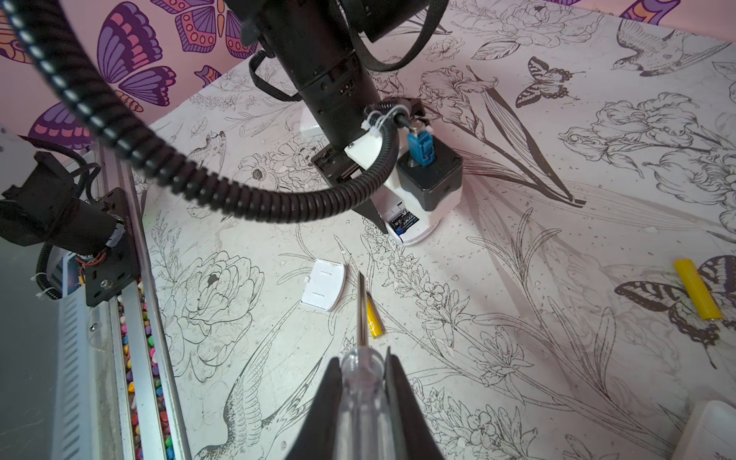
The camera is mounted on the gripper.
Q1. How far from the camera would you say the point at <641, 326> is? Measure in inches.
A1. 7.9 inches

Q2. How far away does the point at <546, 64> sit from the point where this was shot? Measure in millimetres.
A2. 351 millimetres

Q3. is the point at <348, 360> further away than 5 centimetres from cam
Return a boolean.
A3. true

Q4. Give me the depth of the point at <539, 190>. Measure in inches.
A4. 10.7 inches

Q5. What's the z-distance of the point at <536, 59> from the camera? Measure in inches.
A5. 14.2 inches

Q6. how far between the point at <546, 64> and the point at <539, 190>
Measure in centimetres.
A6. 19.6 centimetres

